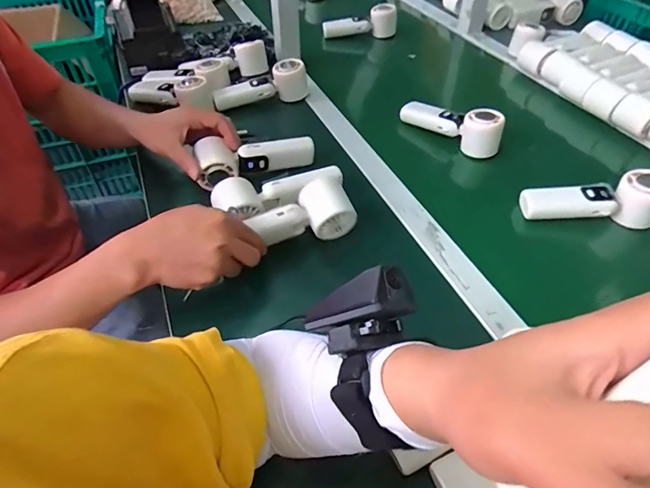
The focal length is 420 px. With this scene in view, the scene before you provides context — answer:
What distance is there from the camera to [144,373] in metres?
0.218

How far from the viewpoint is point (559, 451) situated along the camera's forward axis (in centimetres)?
12.6

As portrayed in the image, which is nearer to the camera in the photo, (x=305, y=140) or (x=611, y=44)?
(x=305, y=140)

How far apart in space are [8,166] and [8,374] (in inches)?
20.74

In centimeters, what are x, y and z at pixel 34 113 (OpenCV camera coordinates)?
(-44.5, -19.9, 64.5)

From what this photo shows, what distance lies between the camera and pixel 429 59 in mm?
1066

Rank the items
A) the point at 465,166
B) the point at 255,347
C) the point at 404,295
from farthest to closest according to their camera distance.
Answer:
the point at 465,166 > the point at 255,347 > the point at 404,295

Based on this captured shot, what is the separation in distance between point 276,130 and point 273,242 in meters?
0.335

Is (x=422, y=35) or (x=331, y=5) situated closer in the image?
(x=422, y=35)

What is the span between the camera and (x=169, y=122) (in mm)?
569

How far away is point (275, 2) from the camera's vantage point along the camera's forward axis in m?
0.768

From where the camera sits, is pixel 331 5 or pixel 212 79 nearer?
pixel 212 79

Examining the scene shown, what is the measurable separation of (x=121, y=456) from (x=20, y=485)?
42 mm

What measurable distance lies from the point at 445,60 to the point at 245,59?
0.536 m

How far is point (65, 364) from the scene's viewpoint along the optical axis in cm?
19.5

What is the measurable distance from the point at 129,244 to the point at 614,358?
37.9cm

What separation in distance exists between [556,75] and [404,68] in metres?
0.409

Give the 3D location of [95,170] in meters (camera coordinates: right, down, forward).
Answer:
(-0.576, -0.184, 1.059)

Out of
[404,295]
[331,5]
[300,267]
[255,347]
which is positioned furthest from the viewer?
[331,5]

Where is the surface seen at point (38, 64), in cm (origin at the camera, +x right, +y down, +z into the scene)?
(-42.3, -26.4, 62.1)

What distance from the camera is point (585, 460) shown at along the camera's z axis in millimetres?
121

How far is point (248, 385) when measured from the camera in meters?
0.277

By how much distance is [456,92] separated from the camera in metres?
1.121
